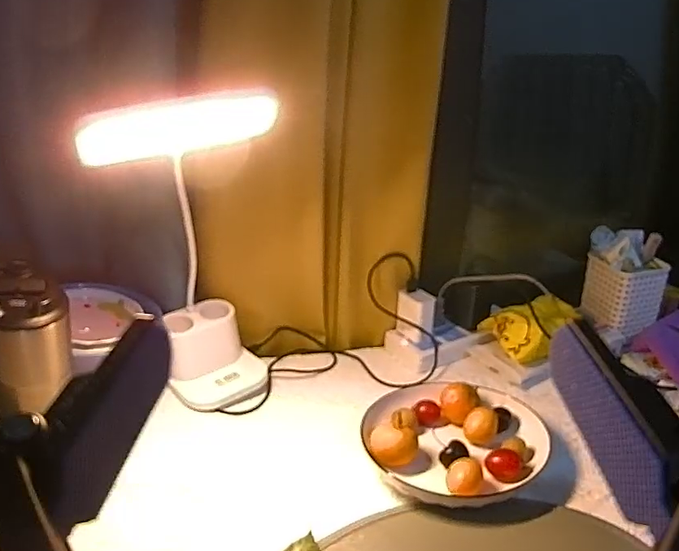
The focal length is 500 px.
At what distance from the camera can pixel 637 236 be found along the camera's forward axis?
0.63 m

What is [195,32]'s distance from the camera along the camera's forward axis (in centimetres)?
44.6

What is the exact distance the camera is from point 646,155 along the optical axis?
0.86 metres

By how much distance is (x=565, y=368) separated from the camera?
10.9cm

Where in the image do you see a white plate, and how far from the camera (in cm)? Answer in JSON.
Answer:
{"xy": [532, 457], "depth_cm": 42.5}

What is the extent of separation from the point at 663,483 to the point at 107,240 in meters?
0.57

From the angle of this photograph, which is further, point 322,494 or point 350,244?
point 350,244

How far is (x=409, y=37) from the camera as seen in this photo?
46.5cm

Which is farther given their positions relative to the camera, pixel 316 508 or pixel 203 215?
pixel 203 215

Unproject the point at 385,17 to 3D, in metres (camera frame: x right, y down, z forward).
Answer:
(0.047, -0.262, 0.458)

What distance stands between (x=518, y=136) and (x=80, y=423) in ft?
2.36

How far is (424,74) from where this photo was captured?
0.48 metres

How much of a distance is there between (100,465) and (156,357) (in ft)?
0.10

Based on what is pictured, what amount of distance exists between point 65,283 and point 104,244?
7.5 cm

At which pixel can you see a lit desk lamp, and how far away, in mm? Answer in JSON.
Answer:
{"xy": [177, 127], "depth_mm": 333}

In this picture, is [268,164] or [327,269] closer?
[268,164]

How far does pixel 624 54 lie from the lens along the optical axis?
2.427 feet

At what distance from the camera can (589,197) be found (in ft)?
2.66

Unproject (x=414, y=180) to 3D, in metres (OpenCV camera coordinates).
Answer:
(0.083, -0.104, 0.541)
